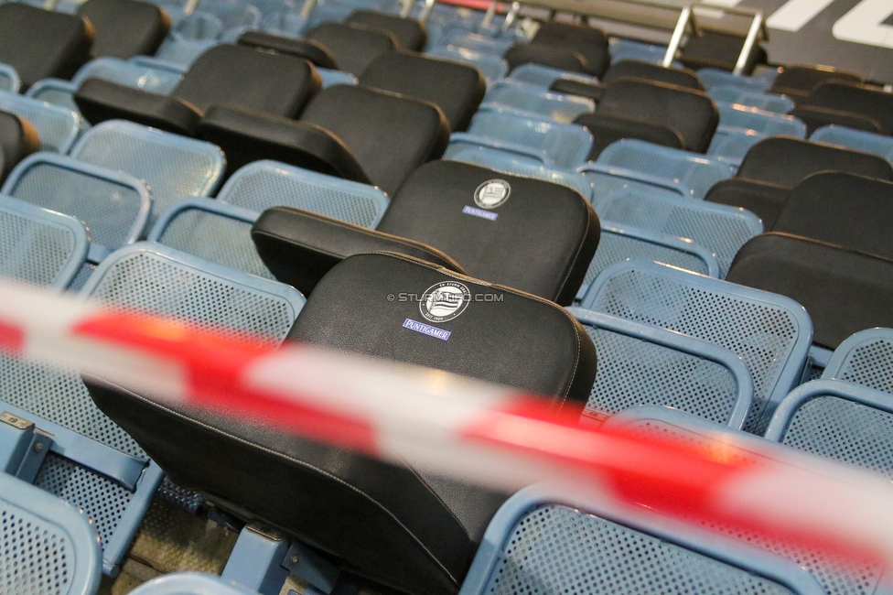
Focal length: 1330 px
(1) Sanity check: how long is the seat cushion located at (499, 227) really?
Solution: 0.42m
(2) Guess the length of the perforated blue seat back located at (303, 192).
Solution: 0.36m
(3) Let me know the length of the blue plastic seat located at (715, 321).
Solution: 0.44m
(4) How long is the black padded seat located at (208, 90) in reality?
Solution: 0.70m
